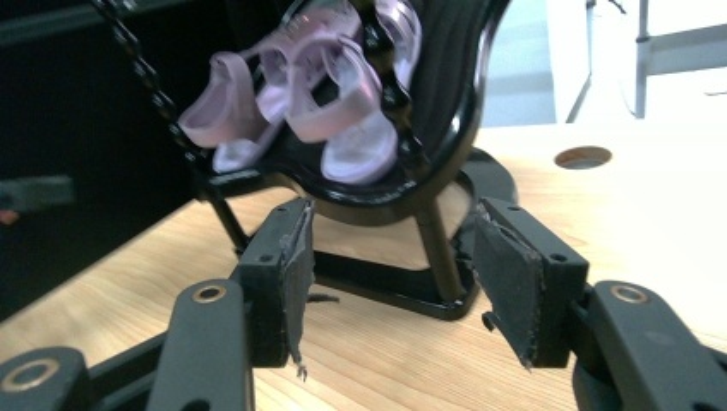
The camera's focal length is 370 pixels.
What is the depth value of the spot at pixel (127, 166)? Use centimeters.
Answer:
110.8
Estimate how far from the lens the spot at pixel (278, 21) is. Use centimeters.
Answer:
141.4
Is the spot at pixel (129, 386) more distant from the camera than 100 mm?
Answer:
no
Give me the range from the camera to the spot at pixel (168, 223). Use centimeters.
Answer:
57.5
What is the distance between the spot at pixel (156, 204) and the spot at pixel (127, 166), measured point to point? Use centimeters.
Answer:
14.4
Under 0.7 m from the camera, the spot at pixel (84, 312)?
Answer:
yes
